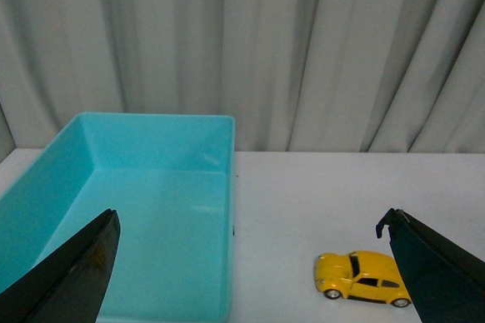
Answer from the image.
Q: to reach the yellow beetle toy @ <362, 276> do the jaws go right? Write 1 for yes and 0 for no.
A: 1
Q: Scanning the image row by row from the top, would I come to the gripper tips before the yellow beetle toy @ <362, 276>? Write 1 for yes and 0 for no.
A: 1
